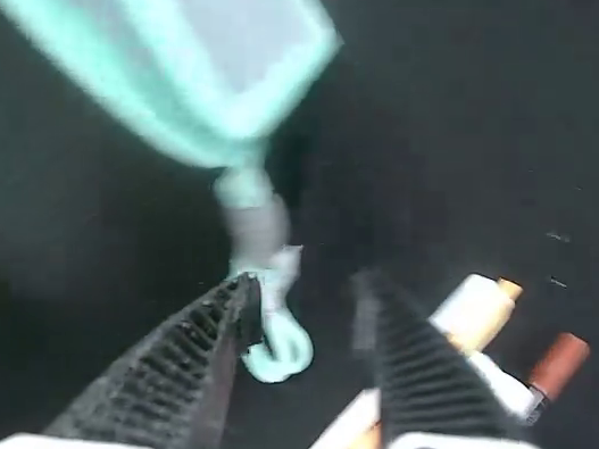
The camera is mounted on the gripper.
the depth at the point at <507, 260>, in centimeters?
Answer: approximately 30.9 centimeters
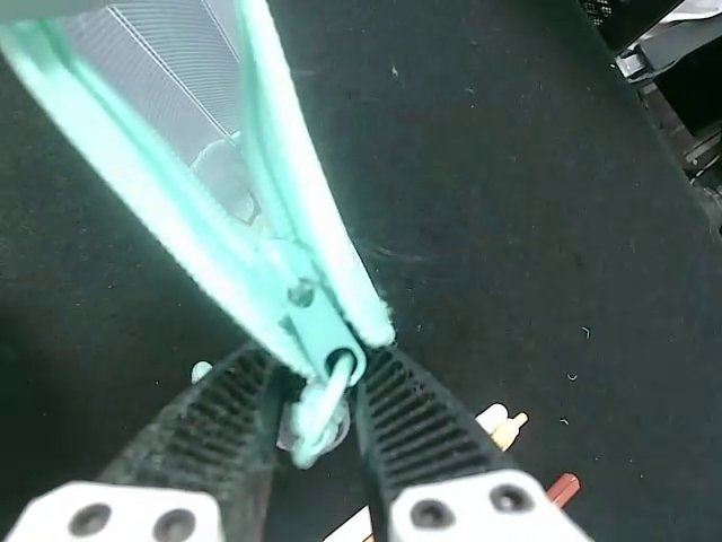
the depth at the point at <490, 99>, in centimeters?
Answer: approximately 37.9 centimeters
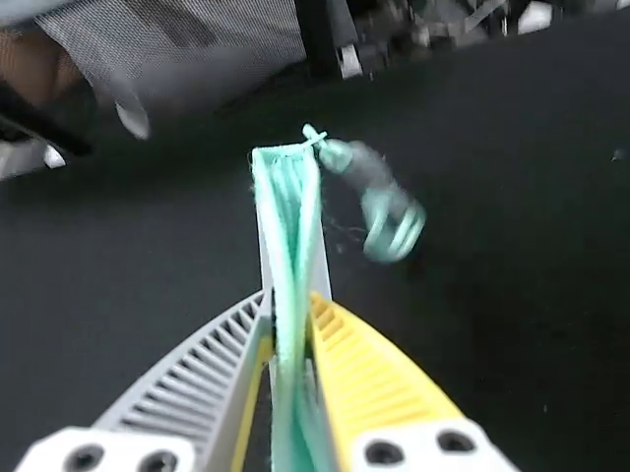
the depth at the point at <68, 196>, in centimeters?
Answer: approximately 44.5 centimeters
